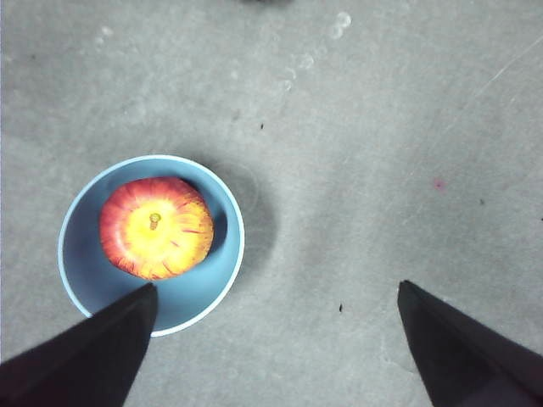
Query: Do we move right or left to line up with the blue bowl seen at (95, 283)? Reply in plain English.
Result: To reach the blue bowl, the hand has to go left.
Query: From the tips of the fingers, how far is it to the apple? Report lengths in centimeters. Reply in plain English.
Result: Right now, the apple is 14.8 cm from the gripper tips.
Query: 5.2 cm forward along the gripper axis — would that still leave it short of the blue bowl? Yes or no?
Result: yes
